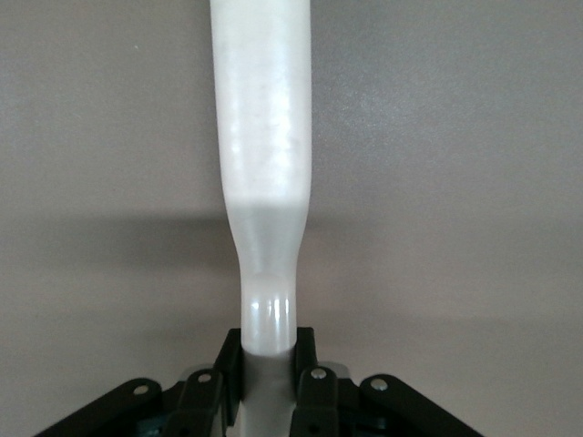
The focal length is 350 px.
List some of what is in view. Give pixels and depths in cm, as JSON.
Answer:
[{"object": "brush", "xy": [262, 137], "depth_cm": 13.3}]

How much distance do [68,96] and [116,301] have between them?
4.51 inches

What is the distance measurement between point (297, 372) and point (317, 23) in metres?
0.163

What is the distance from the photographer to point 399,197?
0.189 metres

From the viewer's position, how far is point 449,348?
7.94 inches

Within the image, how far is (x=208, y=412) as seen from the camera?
0.093 m

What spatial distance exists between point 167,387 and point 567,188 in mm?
252

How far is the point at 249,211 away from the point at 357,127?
0.082m

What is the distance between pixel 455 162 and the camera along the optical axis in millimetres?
186

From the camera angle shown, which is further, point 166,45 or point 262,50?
point 166,45

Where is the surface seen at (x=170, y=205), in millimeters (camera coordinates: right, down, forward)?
(-67, -8, 191)

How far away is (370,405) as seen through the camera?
0.104 m

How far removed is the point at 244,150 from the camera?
13.4cm

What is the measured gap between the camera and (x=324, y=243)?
0.193 meters

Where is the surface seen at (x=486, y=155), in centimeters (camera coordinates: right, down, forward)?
(10.2, -3.4, 18.5)

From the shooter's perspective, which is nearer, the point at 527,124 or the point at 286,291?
the point at 286,291

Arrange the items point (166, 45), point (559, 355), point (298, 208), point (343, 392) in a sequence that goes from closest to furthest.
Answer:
point (343, 392), point (298, 208), point (166, 45), point (559, 355)

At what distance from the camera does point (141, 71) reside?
182 mm
